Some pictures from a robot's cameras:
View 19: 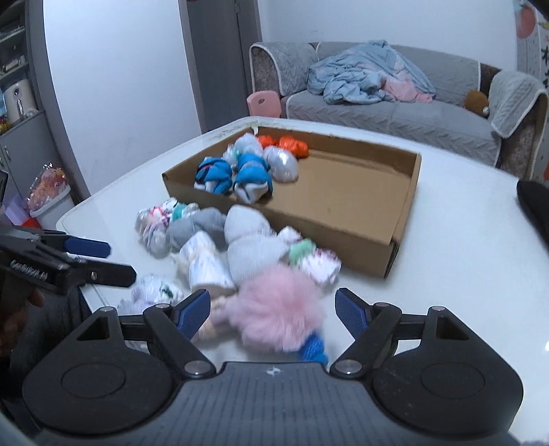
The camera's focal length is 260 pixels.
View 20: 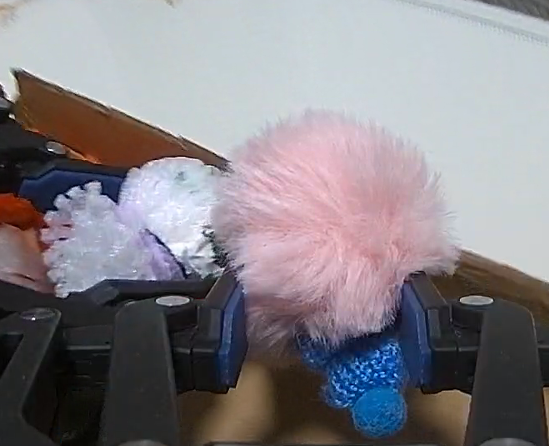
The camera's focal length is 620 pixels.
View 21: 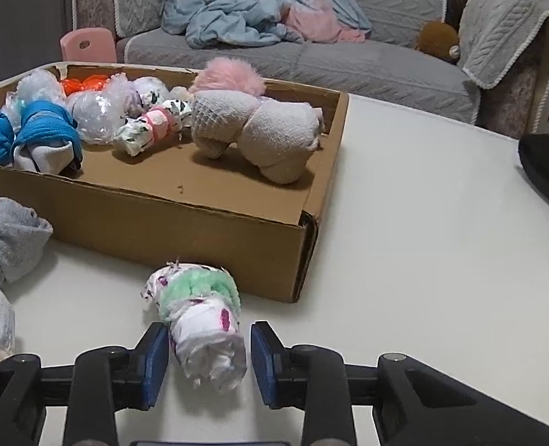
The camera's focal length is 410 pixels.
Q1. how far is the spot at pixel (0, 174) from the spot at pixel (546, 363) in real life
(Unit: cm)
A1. 32.2 centimetres

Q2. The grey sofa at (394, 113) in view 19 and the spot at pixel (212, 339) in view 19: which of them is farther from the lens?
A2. The grey sofa at (394, 113) in view 19

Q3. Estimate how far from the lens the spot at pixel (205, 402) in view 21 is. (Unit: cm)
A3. 14.6 centimetres

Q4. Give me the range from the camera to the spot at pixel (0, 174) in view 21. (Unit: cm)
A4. 19.1 centimetres

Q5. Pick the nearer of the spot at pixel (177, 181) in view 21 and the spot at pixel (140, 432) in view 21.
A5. The spot at pixel (140, 432) in view 21

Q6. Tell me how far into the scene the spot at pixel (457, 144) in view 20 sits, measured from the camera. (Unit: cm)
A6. 27.8 centimetres

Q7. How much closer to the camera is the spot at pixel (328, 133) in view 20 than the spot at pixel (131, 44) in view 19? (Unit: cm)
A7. 80.9 centimetres

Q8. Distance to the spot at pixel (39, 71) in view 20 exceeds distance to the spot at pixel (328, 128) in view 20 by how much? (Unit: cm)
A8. 23.8 centimetres

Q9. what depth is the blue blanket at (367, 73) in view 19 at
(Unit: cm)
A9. 113.7 centimetres

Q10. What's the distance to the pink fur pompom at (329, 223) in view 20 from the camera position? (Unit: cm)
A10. 12.9 centimetres

